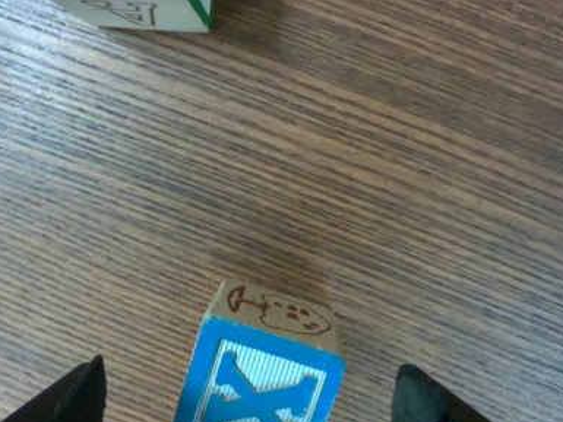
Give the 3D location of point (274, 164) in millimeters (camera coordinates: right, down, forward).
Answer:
(-2, -12, 121)

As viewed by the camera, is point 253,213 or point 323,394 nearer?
point 323,394

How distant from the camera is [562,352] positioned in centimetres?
12.5

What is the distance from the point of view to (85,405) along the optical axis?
3.23 inches

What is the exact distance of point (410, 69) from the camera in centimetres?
11.8

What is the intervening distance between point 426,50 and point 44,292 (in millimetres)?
117

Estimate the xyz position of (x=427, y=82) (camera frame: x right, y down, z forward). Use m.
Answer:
(0.035, -0.031, 0.118)

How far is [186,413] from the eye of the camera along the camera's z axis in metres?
0.086

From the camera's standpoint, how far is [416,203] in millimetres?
122

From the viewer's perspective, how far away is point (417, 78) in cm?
11.8

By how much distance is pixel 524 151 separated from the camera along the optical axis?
120mm

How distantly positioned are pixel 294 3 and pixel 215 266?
0.069m

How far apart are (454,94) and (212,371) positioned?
0.282 ft

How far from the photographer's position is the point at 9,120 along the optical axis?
120mm

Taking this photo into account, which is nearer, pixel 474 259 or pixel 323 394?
pixel 323 394

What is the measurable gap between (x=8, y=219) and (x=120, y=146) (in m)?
0.037

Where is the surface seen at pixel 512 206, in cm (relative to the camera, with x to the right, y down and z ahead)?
(5.7, -0.1, 12.2)

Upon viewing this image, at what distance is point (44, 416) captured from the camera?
6.7 cm

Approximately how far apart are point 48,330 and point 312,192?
0.081m

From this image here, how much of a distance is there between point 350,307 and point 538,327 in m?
0.048
